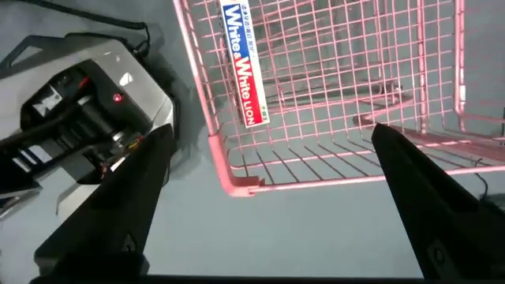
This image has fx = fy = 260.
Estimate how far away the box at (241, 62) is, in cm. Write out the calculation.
Actual size ≈ 3.6 cm
Endpoints: (232, 64), (258, 59)
Size in the image = √((258 - 232)² + (64 - 59)²) = 26 px
Depth = focal length · actual size / size in the image = 260 · 3.6 / 26 = 36.0 cm
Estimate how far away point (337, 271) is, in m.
1.181
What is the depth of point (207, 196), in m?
1.093
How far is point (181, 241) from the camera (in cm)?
117.3
